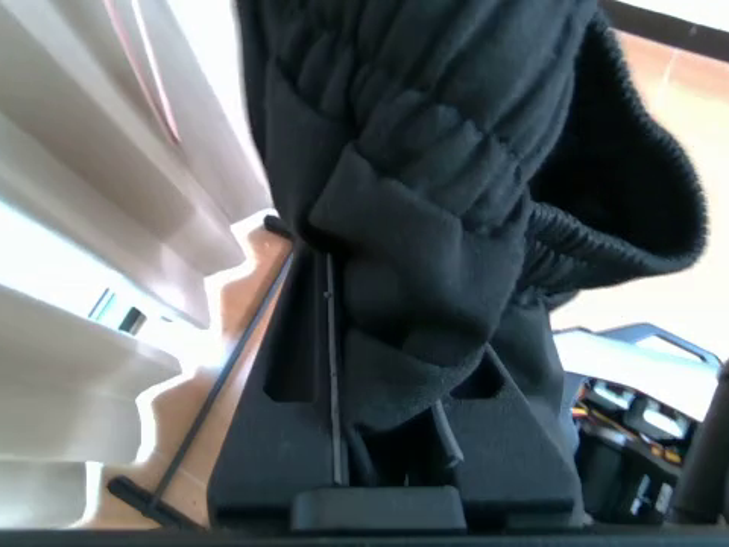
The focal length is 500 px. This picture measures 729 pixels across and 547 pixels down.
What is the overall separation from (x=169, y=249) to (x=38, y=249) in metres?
0.40

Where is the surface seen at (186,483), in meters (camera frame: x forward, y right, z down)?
(1.152, -0.429, 0.505)

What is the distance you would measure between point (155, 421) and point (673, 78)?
1.66 meters

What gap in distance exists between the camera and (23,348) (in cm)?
76.5

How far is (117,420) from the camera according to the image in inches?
43.46

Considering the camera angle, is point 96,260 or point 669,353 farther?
point 669,353

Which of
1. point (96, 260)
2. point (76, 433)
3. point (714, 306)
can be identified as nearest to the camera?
point (96, 260)

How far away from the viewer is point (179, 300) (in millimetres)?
1087

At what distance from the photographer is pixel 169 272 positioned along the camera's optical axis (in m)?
1.05

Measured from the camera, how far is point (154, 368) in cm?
112.9

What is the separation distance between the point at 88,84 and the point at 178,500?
95.1 cm

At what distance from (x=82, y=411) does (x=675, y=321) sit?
1335 millimetres

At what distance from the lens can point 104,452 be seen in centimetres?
105.0

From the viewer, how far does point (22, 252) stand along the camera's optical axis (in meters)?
0.67

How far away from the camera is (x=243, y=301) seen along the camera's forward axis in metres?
1.29

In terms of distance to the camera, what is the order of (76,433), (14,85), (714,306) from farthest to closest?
1. (714,306)
2. (76,433)
3. (14,85)

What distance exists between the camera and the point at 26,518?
0.93 meters

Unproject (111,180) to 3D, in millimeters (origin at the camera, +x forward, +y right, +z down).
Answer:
(804, -429, -159)

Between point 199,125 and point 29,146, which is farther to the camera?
point 199,125

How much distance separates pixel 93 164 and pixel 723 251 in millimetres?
1390

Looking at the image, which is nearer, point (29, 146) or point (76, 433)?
point (29, 146)

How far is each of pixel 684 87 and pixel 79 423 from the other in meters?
1.72

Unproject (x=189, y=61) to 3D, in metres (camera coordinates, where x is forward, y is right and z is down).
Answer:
(0.783, -0.287, -0.347)
